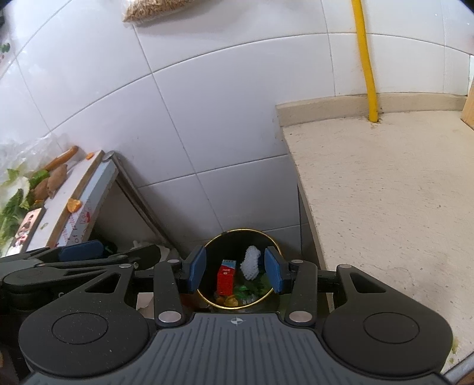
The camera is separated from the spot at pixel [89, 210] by 316 millimetres.
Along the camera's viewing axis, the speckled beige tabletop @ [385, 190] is 240 millimetres out.
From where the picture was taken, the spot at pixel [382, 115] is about 357 millimetres away.
